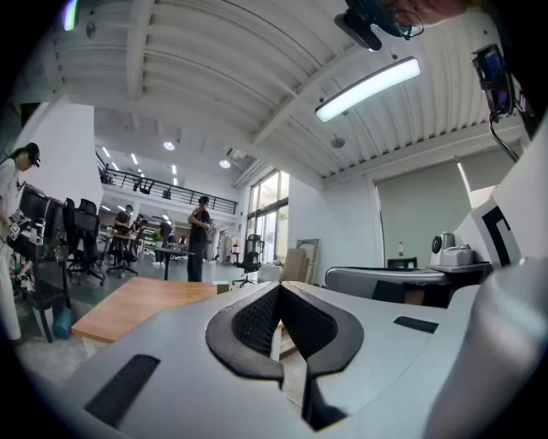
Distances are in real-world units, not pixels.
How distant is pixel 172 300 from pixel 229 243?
17.592 feet

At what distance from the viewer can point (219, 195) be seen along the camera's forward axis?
687.5 centimetres

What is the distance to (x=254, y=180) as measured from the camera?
651.9 cm

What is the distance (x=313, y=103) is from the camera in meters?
1.273

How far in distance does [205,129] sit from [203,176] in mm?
5828

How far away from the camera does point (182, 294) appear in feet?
2.693

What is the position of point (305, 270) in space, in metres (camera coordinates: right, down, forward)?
(0.657, 1.185, 2.777)

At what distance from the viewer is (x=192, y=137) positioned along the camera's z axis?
4714mm

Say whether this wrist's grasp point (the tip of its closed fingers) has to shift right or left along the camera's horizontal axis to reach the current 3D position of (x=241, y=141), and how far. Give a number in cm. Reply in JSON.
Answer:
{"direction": "left", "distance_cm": 53.0}

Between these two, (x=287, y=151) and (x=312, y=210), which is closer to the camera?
(x=287, y=151)

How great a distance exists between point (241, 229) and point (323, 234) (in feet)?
14.193

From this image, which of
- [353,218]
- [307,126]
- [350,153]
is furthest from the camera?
[353,218]

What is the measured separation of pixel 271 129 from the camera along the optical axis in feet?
5.219

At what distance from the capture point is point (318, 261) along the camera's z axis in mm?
2794

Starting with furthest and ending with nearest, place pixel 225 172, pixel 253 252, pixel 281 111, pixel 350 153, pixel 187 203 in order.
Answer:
pixel 225 172
pixel 187 203
pixel 253 252
pixel 350 153
pixel 281 111

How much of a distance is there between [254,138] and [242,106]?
0.500m

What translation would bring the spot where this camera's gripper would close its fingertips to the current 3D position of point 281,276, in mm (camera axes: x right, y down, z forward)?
(122, 1443, 3040)

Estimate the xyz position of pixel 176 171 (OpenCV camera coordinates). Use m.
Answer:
(-5.262, -2.501, 5.651)

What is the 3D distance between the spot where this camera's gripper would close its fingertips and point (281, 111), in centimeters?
180.7

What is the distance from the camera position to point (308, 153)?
222.8cm

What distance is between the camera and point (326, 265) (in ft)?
8.576

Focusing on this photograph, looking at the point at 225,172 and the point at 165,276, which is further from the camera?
the point at 225,172

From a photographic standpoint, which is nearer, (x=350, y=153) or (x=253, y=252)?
(x=350, y=153)

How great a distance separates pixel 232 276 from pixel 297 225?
2.393 metres

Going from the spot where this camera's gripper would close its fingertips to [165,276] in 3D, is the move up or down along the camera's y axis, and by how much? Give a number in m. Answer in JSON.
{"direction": "down", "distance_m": 0.830}

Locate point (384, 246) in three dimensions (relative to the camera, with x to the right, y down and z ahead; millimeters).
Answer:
(1975, 515, 1923)

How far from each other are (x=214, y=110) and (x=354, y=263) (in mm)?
3427
